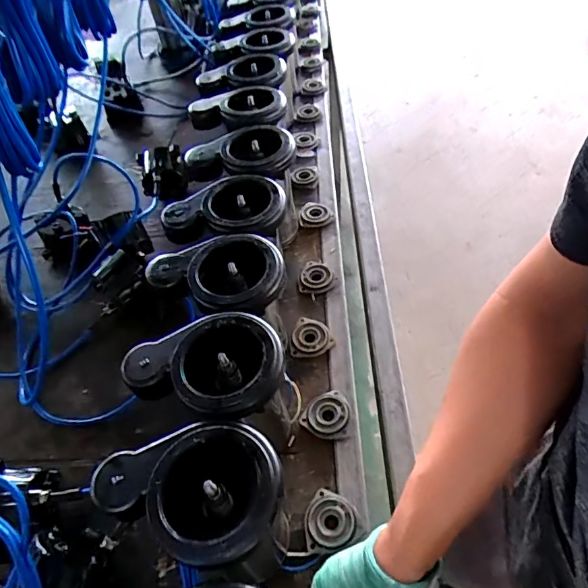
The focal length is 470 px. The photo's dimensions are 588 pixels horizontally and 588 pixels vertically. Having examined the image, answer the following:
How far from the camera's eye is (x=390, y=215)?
6.417 ft

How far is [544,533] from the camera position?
1.295 feet

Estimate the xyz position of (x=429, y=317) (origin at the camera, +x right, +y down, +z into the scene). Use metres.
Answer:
(0.478, 0.084, 1.647)

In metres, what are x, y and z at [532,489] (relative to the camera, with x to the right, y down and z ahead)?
(0.222, 0.182, 0.437)

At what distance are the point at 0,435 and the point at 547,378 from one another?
2.224 ft

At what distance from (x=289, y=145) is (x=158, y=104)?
0.56m

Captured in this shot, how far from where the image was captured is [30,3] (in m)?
0.45

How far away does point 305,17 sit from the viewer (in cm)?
155.0

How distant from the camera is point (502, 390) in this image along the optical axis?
1.280 feet

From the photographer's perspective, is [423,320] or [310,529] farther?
[423,320]

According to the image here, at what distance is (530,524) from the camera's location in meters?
0.42

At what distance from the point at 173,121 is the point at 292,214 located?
469 millimetres

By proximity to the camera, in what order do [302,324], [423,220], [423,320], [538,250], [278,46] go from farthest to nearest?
[423,220] > [423,320] > [278,46] > [302,324] > [538,250]

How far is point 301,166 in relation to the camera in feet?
3.13

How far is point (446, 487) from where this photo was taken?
39.4 centimetres

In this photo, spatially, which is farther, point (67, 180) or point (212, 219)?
point (67, 180)

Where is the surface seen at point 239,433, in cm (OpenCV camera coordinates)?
(-4.9, 12.6, 42.5)

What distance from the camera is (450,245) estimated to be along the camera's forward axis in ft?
6.22

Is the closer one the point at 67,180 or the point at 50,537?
the point at 50,537

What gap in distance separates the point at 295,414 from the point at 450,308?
1.19 metres

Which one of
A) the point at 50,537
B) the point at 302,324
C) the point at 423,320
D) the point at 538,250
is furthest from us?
the point at 423,320

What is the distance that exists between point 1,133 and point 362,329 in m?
1.37

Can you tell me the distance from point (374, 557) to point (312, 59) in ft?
4.25
